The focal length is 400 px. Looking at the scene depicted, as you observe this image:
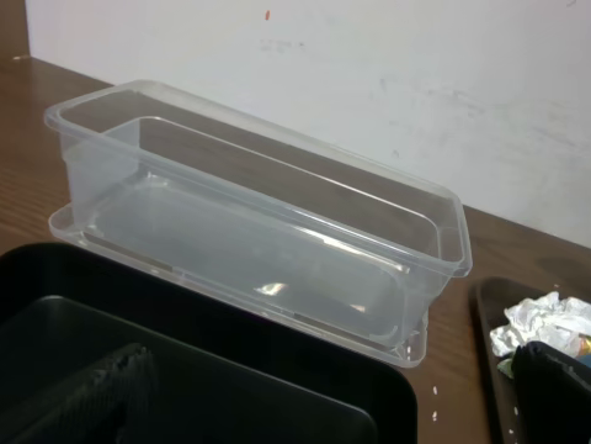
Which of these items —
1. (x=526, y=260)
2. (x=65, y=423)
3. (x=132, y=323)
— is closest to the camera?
(x=65, y=423)

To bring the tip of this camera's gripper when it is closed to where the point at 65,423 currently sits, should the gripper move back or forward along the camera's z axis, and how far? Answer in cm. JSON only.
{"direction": "back", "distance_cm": 2.2}

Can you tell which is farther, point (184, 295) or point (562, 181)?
point (562, 181)

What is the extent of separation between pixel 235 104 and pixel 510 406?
513 millimetres

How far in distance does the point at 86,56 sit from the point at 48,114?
376mm

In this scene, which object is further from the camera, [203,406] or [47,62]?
[47,62]

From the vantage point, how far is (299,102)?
58.2 cm

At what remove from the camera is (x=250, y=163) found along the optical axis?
1.358ft

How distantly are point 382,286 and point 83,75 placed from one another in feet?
1.918

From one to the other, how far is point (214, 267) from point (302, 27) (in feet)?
1.188

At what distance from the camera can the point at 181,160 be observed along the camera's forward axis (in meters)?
0.423

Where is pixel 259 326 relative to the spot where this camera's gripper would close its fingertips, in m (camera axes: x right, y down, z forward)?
(-0.031, 0.034, 0.171)

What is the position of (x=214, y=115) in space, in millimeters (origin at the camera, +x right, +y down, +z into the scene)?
(-78, -105, 401)

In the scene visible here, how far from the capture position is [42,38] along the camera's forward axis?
2.064ft

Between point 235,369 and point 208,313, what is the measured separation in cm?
4.4

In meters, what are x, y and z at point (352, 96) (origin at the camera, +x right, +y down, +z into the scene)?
(0.082, -0.177, 0.561)

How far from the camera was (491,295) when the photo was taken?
0.413 meters

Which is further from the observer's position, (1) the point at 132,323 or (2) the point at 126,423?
(1) the point at 132,323

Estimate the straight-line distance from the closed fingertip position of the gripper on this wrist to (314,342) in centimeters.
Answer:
17.2

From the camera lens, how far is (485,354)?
33.1cm

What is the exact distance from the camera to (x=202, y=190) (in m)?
0.313

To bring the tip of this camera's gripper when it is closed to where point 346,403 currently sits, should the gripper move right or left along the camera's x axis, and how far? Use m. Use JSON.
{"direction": "right", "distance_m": 0.027}

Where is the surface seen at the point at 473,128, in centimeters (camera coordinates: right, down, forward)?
(25.1, -13.2, 54.3)

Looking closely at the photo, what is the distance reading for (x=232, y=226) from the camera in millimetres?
315

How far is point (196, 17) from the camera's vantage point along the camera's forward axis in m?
0.559

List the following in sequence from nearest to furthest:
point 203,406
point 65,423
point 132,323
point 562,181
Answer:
point 65,423 → point 203,406 → point 132,323 → point 562,181

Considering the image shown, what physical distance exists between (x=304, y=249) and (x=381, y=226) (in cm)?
12.7
